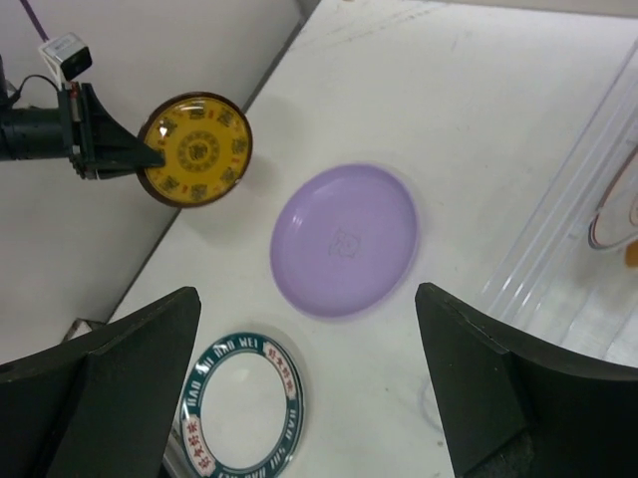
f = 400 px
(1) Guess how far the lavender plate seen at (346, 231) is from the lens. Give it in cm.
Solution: 49.7 centimetres
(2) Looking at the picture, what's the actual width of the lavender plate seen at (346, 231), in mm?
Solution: 195 millimetres
